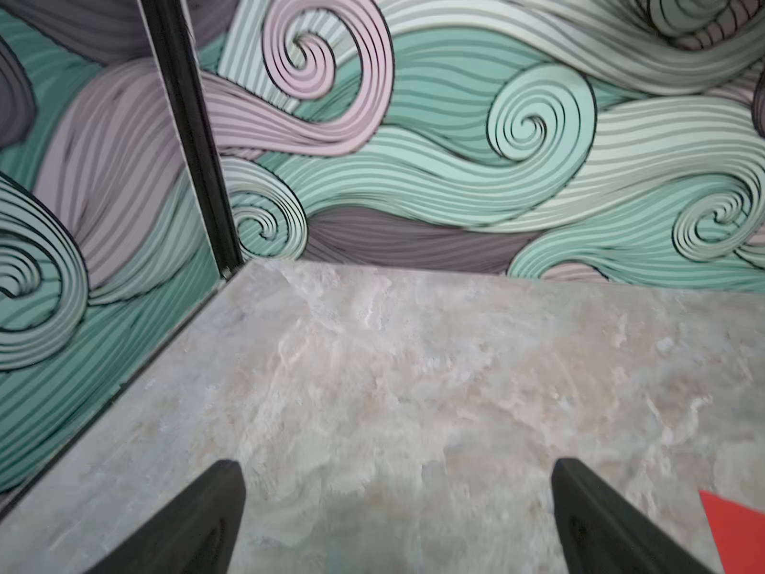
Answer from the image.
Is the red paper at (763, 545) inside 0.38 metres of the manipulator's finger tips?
Yes
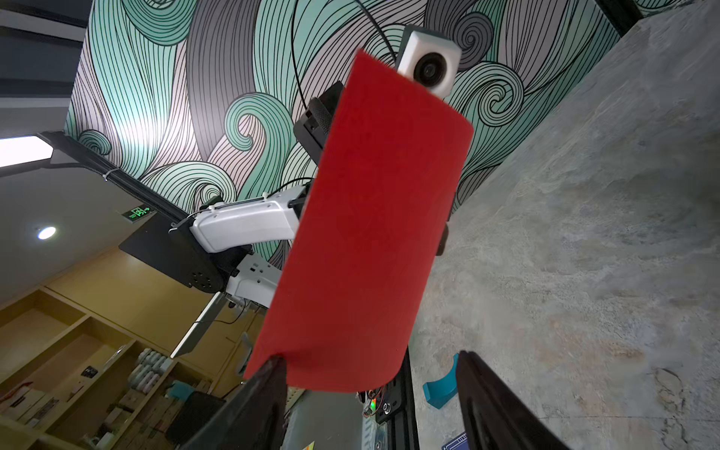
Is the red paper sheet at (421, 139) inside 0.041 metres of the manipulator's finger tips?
No
